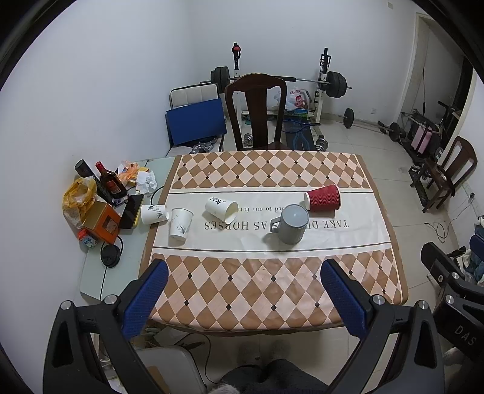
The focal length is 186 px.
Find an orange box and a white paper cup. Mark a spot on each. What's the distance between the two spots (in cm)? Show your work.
Orange box: pixel (101, 223), depth ≈ 50.0 cm
White paper cup: pixel (221, 209), depth ≈ 55.3 cm
Gap across the image ≈ 42.6 cm
Depth gap = 55.3 - 50.0 = 5.3 cm
Straight-line distance = sqrt(gap across the image^2 + depth gap^2) = sqrt(42.6^2 + 5.3^2) = 42.9 cm
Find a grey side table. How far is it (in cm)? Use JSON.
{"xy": [94, 273], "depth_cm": 49.4}
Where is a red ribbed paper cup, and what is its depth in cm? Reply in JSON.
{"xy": [323, 198], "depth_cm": 54.6}
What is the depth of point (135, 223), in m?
0.600
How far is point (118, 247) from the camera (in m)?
0.559
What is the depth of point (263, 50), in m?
1.593
